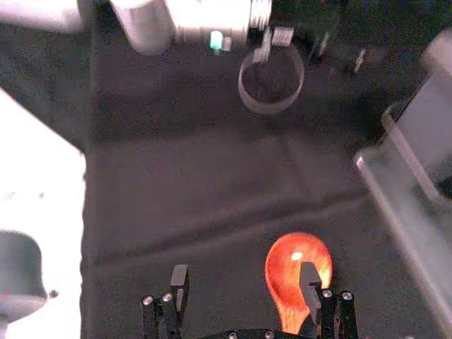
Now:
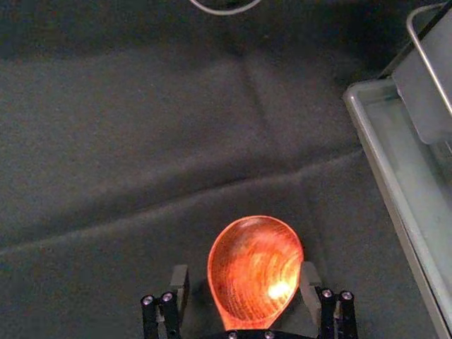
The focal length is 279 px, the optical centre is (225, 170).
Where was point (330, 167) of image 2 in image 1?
[347, 205]
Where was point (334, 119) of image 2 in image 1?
[348, 174]
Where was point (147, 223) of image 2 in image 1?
[223, 243]
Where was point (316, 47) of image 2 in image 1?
[331, 126]
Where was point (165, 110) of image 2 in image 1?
[232, 169]
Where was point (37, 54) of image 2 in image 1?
[147, 135]
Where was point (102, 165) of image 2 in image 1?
[192, 205]
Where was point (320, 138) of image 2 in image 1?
[339, 186]
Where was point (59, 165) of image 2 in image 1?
[164, 205]
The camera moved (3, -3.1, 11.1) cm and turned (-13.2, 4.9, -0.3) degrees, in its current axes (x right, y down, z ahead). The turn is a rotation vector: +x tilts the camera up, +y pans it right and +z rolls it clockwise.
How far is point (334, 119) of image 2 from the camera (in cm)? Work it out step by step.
In image 1: (348, 174)
Lens distortion: small
With the camera's turn undone = (348, 174) rotated by (13.2, -4.9, 0.3) degrees = (323, 110)
Shift in x = 323 - 334 = -11 px
Pixels from centre = 323 - 225 = 98 px
Depth = (focal length × move right - pixels from centre × move ahead) / shift = (279 × 3 - 98 × 11.1) / (-11) = (837 - 1087.8) / (-11) = -250.8 / (-11) = 22.8 cm
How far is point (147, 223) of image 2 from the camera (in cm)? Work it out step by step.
In image 1: (223, 243)
Lens distortion: small
With the camera's turn undone = (223, 243) rotated by (13.2, -4.9, 0.3) degrees = (199, 177)
Shift in x = 199 - 147 = 52 px
Pixels from centre = 199 - 225 = -26 px
Depth = (focal length × move right - pixels from centre × move ahead) / shift = (279 × 3 - (-26) × 11.1) / 52 = (837 - (-288.6)) / 52 = 1125.6 / 52 = 21.6 cm
